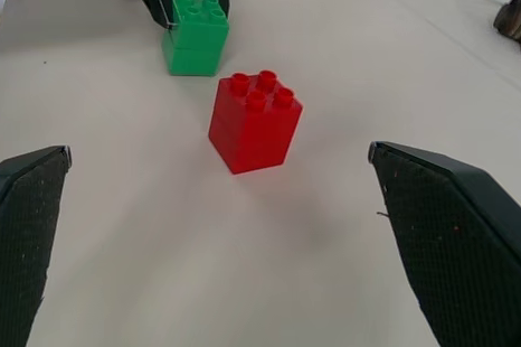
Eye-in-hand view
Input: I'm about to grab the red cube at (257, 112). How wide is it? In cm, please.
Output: about 4.1 centimetres
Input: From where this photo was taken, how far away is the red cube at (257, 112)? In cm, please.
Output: about 19.9 centimetres
